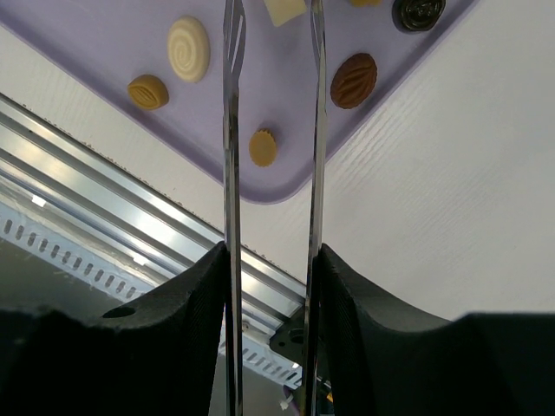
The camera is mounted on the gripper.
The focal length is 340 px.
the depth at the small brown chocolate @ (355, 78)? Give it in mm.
roughly 209 mm
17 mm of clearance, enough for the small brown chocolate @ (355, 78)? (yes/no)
no
